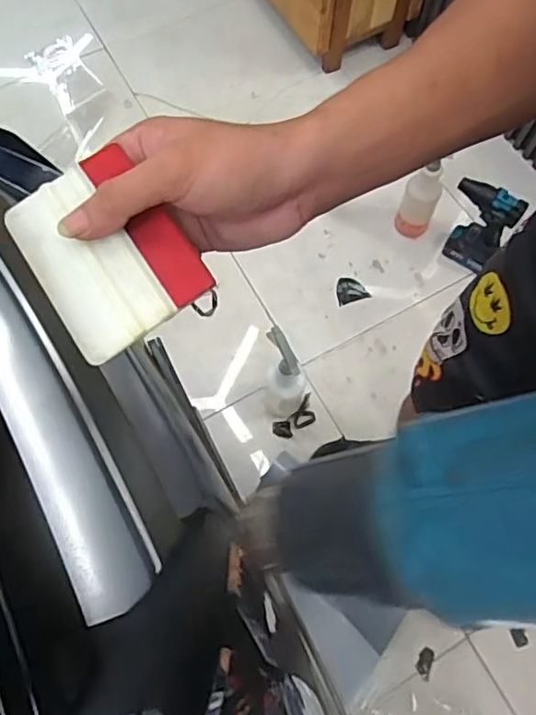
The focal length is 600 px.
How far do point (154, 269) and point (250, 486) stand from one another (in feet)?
3.47

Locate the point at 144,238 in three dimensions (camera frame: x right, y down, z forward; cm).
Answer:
(-6.4, -6.1, 29.9)

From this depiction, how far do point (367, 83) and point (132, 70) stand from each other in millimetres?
1614

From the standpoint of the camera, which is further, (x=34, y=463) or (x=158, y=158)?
(x=34, y=463)

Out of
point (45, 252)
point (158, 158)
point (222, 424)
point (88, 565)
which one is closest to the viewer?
point (158, 158)

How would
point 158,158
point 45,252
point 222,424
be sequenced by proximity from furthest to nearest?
point 222,424, point 45,252, point 158,158

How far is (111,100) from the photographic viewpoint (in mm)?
1642

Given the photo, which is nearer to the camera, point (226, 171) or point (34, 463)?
point (226, 171)

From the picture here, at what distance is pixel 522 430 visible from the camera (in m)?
0.20

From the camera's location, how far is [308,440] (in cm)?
135.4

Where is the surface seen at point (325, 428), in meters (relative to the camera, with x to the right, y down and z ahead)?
(0.126, 0.151, 1.367)

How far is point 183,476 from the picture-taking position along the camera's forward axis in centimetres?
46.5

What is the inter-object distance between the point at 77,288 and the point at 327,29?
152.9 cm

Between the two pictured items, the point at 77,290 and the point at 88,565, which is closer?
the point at 77,290

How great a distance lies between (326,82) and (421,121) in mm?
1609

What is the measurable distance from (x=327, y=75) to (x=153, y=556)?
5.578 feet

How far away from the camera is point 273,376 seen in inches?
48.23

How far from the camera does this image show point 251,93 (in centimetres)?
170.0

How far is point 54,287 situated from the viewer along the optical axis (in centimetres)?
30.3

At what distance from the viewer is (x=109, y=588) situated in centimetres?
34.6

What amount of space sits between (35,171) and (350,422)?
96.4cm

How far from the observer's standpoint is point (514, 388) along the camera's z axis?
0.57 m

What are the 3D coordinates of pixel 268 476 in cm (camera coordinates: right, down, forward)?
(-0.1, 24.7, 133.4)
